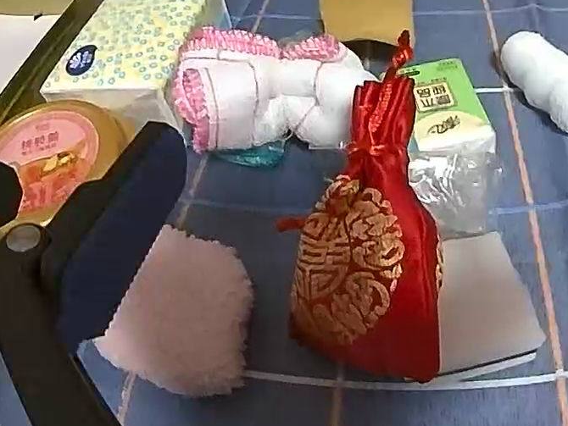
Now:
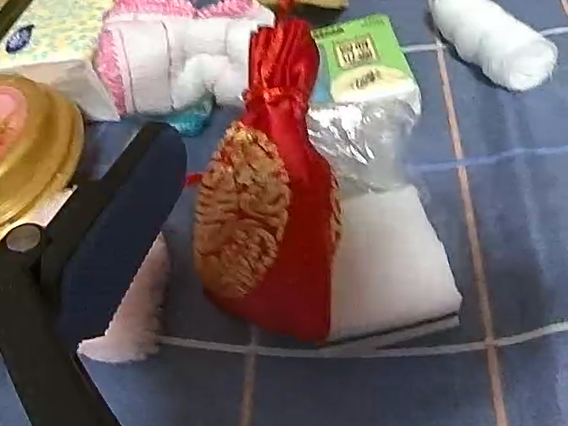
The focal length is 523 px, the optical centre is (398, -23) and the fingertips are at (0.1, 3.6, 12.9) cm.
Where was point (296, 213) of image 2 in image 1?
[407, 266]
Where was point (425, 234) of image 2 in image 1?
[511, 278]
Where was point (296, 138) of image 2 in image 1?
[405, 194]
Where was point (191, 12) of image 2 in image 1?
[276, 52]
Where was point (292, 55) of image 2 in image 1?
[399, 112]
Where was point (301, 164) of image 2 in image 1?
[411, 219]
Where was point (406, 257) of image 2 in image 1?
[494, 300]
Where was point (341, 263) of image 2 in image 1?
[442, 310]
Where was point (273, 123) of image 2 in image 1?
[383, 179]
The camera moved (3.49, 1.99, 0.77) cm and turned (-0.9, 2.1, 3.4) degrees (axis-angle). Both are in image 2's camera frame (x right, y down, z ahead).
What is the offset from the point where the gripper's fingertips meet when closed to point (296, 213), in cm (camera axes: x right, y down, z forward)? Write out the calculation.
In image 1: (407, 266)
Lens distortion: too large to triangulate
Depth by eye ≈ 14.8 cm
Right of the camera ≈ -3.2 cm
Down from the camera ≈ 7.3 cm
From the fingertips = (right, down, depth) − fingertips = (-3.2, 7.3, 14.8) − (0.1, 3.6, 12.9) = (-3.3, 3.7, 1.9) cm
Would closing now pinch that exact spot? no
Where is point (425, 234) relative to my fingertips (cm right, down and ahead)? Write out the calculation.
In image 1: (511, 278)
Lens distortion: too large to triangulate
Depth by eye ≈ 17.6 cm
Right of the camera ≈ 1.0 cm
Down from the camera ≈ 9.5 cm
From the fingertips = (right, down, depth) − fingertips = (1.0, 9.5, 17.6) − (0.1, 3.6, 12.9) = (0.9, 5.9, 4.7) cm
Would closing now pinch that exact spot? no
